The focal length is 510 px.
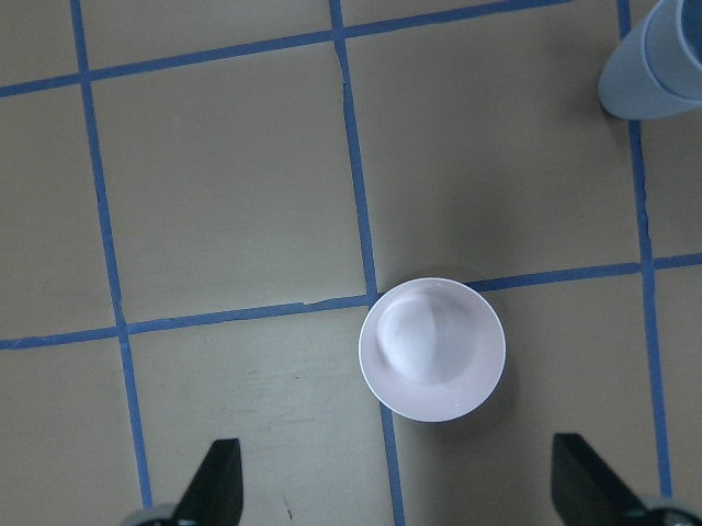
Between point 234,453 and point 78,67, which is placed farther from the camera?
point 78,67

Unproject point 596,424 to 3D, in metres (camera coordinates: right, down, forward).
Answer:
(0.217, 0.143, 0.454)

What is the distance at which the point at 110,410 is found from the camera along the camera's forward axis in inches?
19.33

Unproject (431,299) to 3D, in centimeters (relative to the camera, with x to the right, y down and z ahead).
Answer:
(6.9, 3.1, 45.3)

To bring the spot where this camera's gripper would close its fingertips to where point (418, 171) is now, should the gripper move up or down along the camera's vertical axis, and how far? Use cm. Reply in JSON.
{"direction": "up", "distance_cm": 14.1}

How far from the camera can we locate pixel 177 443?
0.488 metres

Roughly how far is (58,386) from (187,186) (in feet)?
0.766

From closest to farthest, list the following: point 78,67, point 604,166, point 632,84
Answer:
1. point 632,84
2. point 604,166
3. point 78,67

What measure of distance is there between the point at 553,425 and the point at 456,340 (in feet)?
0.382

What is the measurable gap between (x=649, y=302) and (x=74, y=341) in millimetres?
531

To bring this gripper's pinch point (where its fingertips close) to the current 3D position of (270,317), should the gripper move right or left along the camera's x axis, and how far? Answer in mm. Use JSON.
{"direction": "left", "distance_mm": 90}

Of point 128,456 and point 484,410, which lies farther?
point 128,456

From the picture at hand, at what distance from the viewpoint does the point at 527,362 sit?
0.455 meters

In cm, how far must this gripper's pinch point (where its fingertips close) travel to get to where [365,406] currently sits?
31.9

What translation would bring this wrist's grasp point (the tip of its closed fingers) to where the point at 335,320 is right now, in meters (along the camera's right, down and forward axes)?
(-0.030, -0.006, 0.307)

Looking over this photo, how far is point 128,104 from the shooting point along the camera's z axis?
1.541 feet

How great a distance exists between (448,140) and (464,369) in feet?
0.671

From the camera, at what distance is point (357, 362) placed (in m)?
0.468

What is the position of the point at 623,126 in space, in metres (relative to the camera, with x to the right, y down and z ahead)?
(0.231, -0.119, 0.435)

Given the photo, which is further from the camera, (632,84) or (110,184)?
(110,184)

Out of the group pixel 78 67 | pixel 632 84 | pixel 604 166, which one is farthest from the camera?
pixel 78 67

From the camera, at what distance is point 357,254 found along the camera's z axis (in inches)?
18.17

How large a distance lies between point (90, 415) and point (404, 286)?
0.332m

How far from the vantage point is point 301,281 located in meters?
0.467

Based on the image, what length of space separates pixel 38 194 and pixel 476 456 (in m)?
0.478

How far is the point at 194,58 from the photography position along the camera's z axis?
46.2cm

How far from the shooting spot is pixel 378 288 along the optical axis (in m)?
0.462
